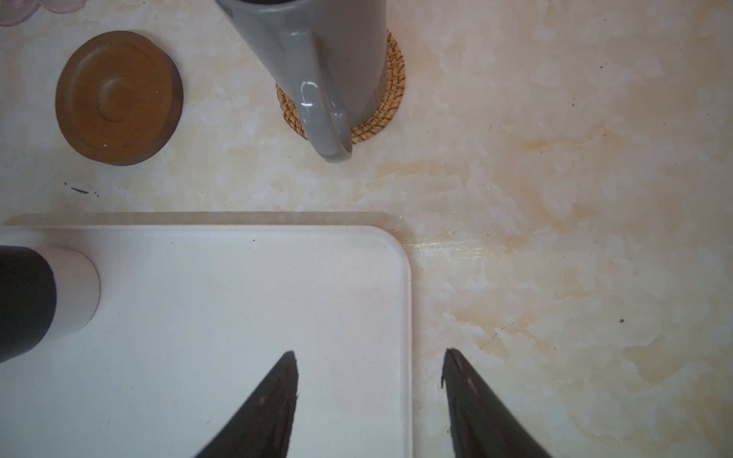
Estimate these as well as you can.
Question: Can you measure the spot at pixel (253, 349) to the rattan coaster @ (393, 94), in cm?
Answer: Estimated: 22.0 centimetres.

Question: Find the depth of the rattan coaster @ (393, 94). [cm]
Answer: I'd estimate 20.5 centimetres.

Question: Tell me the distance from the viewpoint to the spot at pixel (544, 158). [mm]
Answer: Maybe 198 millimetres.

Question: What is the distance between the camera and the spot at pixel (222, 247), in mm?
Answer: The spot at pixel (222, 247) sits about 212 millimetres away.

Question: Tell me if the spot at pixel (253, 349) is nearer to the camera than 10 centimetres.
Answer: No

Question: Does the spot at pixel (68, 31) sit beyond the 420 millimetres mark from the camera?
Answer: No

